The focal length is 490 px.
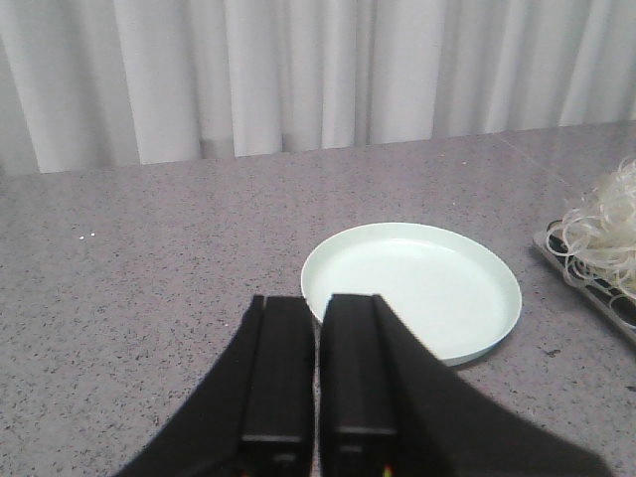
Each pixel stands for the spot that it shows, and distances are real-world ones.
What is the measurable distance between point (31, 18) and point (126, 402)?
48.5cm

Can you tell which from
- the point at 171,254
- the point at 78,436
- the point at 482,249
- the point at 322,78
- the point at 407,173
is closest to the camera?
the point at 78,436

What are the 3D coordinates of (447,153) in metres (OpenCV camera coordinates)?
(0.186, -0.091, 0.703)

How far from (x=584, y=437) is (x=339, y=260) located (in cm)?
23.6

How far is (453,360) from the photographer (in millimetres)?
345

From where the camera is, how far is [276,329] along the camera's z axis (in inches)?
3.89

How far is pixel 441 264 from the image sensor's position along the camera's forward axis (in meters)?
0.46

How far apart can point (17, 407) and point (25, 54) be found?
443mm

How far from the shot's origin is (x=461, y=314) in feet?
1.31

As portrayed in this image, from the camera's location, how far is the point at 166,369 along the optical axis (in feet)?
1.19

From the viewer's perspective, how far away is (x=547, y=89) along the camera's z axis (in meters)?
0.79

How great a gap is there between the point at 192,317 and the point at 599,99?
76.6 cm

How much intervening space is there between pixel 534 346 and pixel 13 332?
0.41m

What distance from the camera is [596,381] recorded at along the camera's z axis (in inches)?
13.64

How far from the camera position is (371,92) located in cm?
73.9

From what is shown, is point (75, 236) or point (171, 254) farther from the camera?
point (75, 236)

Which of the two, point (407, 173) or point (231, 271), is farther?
point (407, 173)

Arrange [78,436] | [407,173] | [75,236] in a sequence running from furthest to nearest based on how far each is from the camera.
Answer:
[407,173] > [75,236] > [78,436]

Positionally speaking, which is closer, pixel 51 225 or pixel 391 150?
pixel 51 225

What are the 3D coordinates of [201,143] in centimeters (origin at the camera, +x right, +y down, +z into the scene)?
(-17.5, -10.8, 72.5)

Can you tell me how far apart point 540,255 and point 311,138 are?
0.38 meters

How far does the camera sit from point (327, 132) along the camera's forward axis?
722 mm

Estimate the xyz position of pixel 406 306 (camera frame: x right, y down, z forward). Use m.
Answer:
(0.074, 0.076, 0.410)
